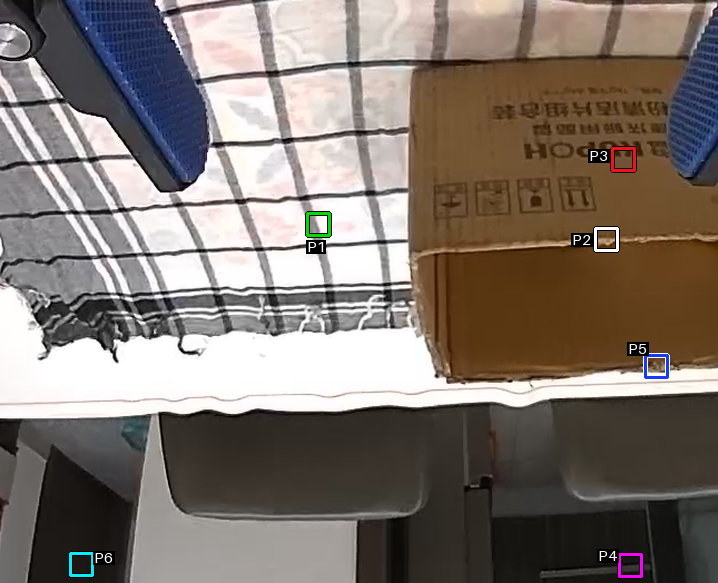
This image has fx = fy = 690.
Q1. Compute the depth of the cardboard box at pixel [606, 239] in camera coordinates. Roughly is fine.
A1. Roughly 12 inches.

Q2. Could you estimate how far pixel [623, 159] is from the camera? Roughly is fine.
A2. About 13 inches.

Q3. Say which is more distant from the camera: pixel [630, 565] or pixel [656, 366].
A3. Pixel [630, 565] is the more distant one.

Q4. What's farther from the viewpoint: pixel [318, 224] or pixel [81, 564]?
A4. Probably pixel [81, 564].

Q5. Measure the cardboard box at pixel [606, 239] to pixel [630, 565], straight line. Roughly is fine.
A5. It's about 133 inches.

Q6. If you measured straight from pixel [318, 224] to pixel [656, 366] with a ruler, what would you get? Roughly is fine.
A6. 11 inches

